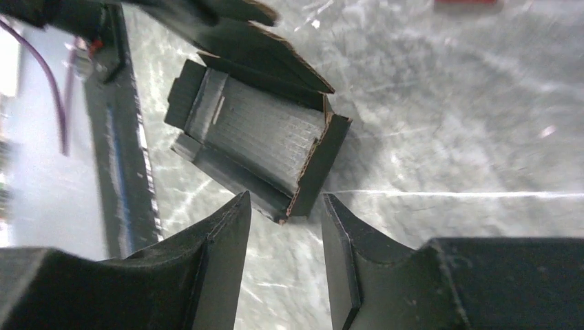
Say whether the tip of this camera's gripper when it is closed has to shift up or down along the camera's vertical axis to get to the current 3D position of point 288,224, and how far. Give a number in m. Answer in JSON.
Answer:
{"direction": "down", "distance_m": 0.031}

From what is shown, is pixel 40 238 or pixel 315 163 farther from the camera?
pixel 40 238

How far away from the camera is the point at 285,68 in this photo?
0.19m

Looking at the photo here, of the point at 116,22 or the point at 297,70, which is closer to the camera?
the point at 297,70

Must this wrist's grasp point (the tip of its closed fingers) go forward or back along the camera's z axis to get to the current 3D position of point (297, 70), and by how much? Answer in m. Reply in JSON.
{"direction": "forward", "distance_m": 0.034}

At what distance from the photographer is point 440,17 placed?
0.20m

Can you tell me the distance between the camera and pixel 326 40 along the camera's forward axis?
0.792ft

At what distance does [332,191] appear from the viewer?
0.23 m

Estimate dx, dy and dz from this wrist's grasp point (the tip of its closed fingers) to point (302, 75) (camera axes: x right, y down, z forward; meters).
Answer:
(0.009, -0.075, 0.039)

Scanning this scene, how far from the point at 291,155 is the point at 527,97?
0.16 metres

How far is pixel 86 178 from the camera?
44.4 centimetres

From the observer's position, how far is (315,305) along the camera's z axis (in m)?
0.23

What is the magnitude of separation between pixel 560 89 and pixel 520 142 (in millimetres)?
33

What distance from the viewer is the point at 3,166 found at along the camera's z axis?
0.68m

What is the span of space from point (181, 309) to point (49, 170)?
2.055 feet

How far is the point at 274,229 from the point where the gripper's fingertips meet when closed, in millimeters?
111

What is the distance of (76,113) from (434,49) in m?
0.54

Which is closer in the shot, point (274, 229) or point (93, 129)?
point (274, 229)

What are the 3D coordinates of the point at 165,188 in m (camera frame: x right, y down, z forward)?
(-0.151, 0.029, 0.340)

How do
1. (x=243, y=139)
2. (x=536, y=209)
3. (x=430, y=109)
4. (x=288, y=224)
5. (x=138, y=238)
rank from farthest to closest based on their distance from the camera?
1. (x=138, y=238)
2. (x=243, y=139)
3. (x=288, y=224)
4. (x=430, y=109)
5. (x=536, y=209)

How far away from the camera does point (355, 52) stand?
227 mm

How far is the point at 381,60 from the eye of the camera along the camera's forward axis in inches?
8.45

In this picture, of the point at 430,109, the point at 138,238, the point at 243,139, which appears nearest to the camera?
the point at 430,109

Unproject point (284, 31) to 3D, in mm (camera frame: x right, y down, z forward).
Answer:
(-11, -118, 265)

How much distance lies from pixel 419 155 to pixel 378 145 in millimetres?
29

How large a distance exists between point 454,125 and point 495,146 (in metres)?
0.03

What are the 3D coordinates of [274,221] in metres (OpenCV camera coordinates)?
(-0.018, 0.046, 0.237)
